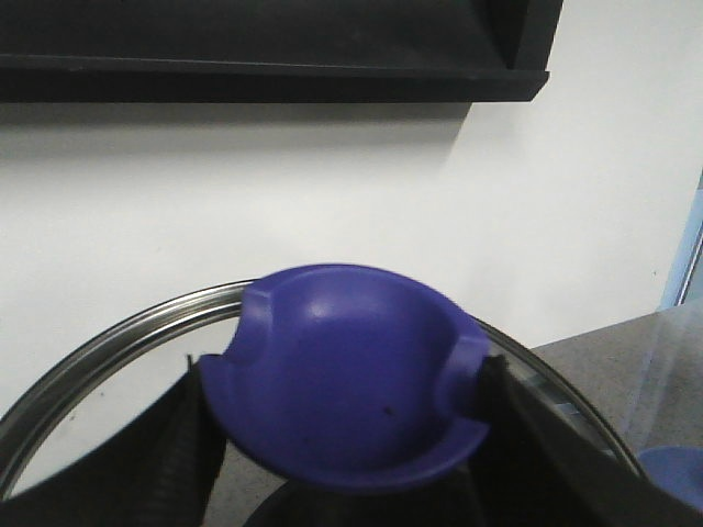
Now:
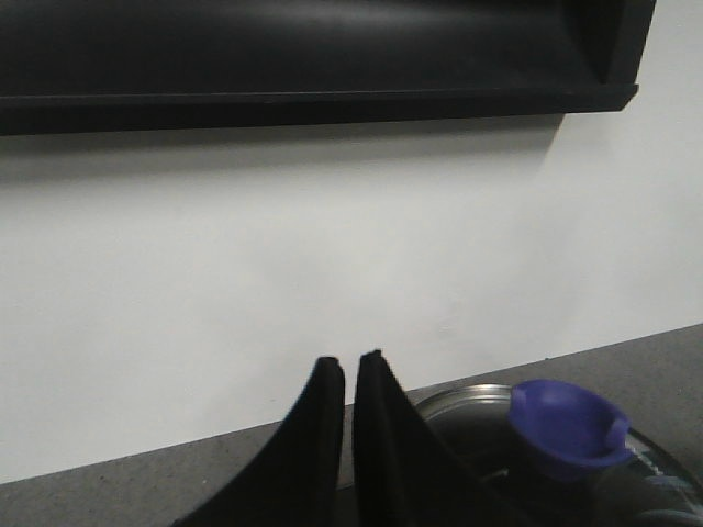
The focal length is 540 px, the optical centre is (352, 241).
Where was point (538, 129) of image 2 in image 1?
[442, 119]
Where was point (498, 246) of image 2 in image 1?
[400, 250]
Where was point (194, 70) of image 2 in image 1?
out of view
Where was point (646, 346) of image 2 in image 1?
[555, 351]
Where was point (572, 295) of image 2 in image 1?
[481, 301]
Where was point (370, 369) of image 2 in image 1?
on the gripper
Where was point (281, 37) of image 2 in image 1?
out of view
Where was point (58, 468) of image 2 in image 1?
out of view
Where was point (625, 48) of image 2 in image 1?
[535, 29]
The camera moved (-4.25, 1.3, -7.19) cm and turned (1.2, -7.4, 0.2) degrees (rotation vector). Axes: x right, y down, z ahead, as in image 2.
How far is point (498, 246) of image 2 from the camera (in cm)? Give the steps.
In image 1: (400, 250)
Lens distortion: small
Without the rotation = (400, 250) rotated by (-1.2, 7.4, -0.2) degrees = (472, 261)
Parallax in x = 472 - 498 = -26 px
Pixels from centre = 472 - 352 = 120 px
Depth = (focal length · move right - pixels from centre · move ahead) / parallax = (540 · (-4.25) - 120 · (-7.19)) / (-26) = (-2295 - (-862.8)) / (-26) = -1432.2 / (-26) = 55.1 cm
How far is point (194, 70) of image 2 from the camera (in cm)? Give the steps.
In image 1: out of view, so can't triangulate
Depth ≈ 34.0 cm
